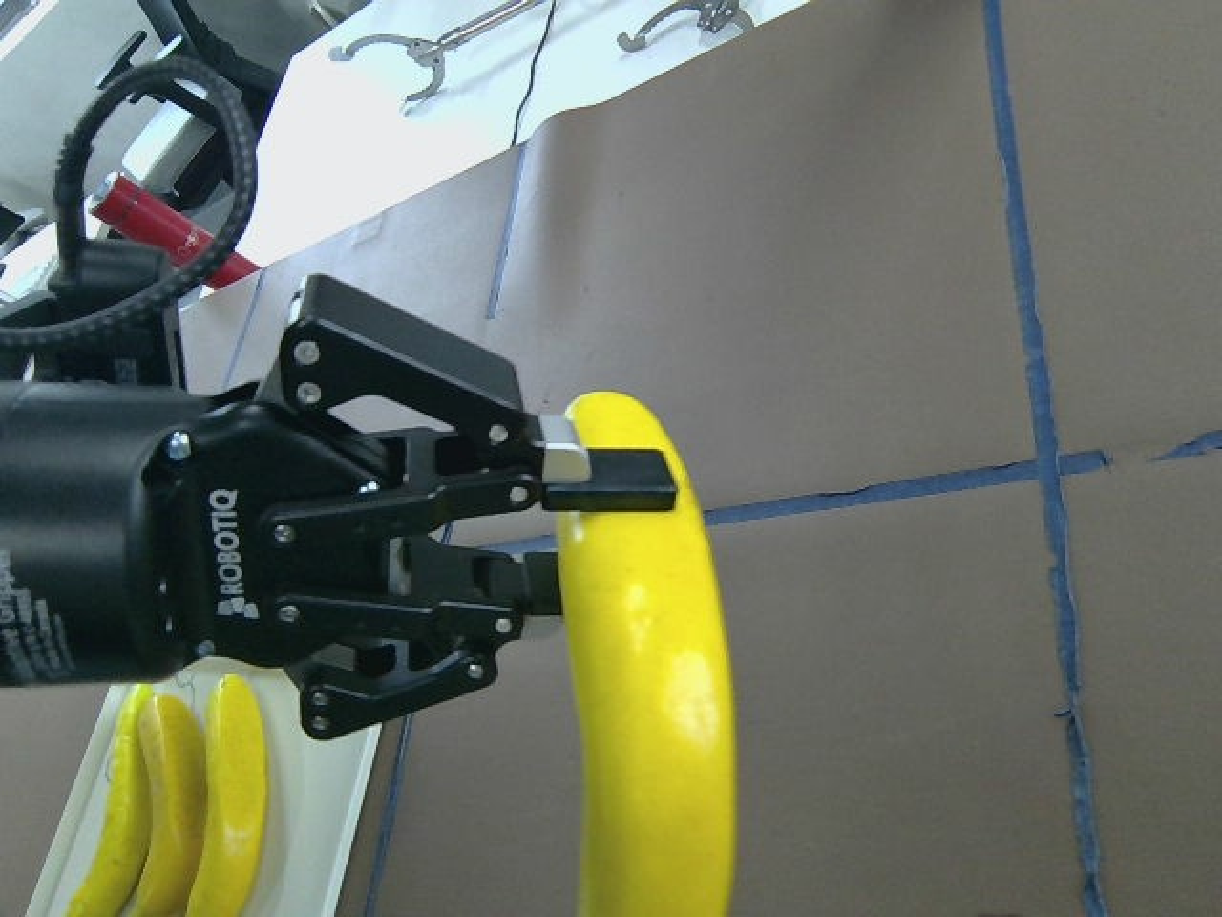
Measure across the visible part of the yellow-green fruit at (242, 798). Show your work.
Real size ≈ 3.9 cm
Edges: (208, 795), (265, 800)
Apparent size = √((265 - 208)² + (800 - 795)²) = 57 px
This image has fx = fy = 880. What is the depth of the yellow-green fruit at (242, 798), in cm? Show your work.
Depth = focal length · real size / apparent size = 880 · 3.9 / 57 = 60.2 cm
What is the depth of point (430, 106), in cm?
118.0
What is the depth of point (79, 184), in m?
0.229
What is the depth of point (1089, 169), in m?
0.457
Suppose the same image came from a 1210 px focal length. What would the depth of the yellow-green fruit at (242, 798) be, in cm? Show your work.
Depth = focal length · real size / apparent size = 1210 · 3.9 / 57 = 82.8 cm
